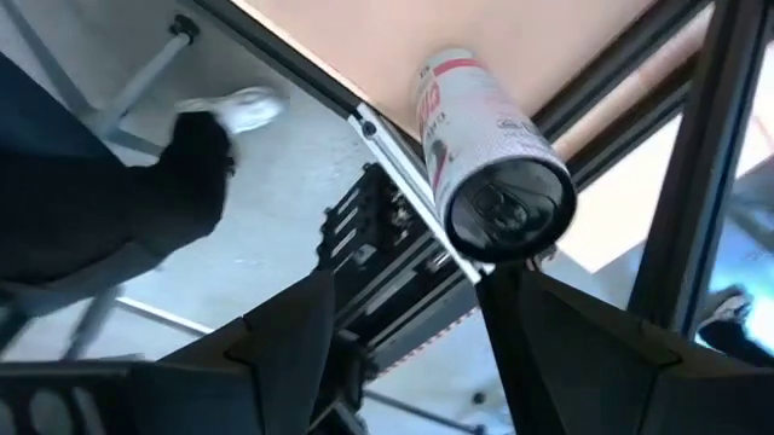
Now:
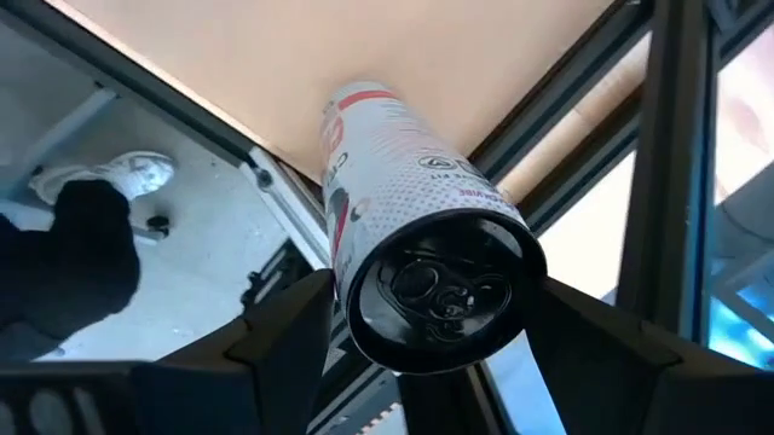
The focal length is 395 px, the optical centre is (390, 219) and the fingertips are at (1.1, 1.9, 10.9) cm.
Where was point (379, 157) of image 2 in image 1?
[467, 118]
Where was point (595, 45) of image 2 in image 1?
[660, 15]
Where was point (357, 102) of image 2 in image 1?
[450, 69]
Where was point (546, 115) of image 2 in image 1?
[606, 79]
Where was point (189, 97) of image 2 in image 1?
[311, 60]
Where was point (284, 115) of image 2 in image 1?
[386, 76]
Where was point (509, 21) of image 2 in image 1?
out of view
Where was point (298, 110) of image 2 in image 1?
[397, 72]
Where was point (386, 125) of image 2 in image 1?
[473, 92]
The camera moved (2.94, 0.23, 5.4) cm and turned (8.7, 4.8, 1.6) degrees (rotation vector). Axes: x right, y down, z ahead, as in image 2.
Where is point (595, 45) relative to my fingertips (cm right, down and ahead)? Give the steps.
In image 1: (660, 15)
Lens distortion: small
Without the rotation = (660, 15) rotated by (-8.7, -4.8, -1.6) degrees = (595, 88)
Shift in y = 88 - 45 = 43 px
Pixels from centre = 88 - 219 = -131 px
Depth = (focal length * move down - pixels from centre * move ahead) / shift = (395 * 0.23 - (-131) * 5.4) / 43 = (90.85 - (-707.4)) / 43 = 798.25 / 43 = 18.6 cm
Right of the camera ≈ 9.8 cm
Down from the camera ≈ -8.3 cm
From the fingertips = (right, down, depth) - fingertips = (9.8, -8.3, 18.6) - (1.1, 1.9, 10.9) = (8.7, -10.2, 7.7) cm
Between the fingers? no
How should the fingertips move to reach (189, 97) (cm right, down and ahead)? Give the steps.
In image 1: (311, 60)
Lens distortion: small
Without the rotation = (311, 60) rotated by (-8.7, -4.8, -1.6) degrees = (277, 126)
Shift in x = 277 - 189 = 88 px
Pixels from centre = 277 - 390 = -113 px
Depth = (focal length * move right - pixels from centre * move ahead) / shift = (395 * 2.94 - (-113) * 5.4) / 88 = (1161.3 - (-610.2)) / 88 = 1771.5 / 88 = 20.1 cm
Right of the camera ≈ -10.4 cm
Down from the camera ≈ -6.3 cm
From the fingertips = (right, down, depth) - fingertips = (-10.4, -6.3, 20.1) - (1.1, 1.9, 10.9) = (-11.5, -8.2, 9.2) cm
Between the fingers? no
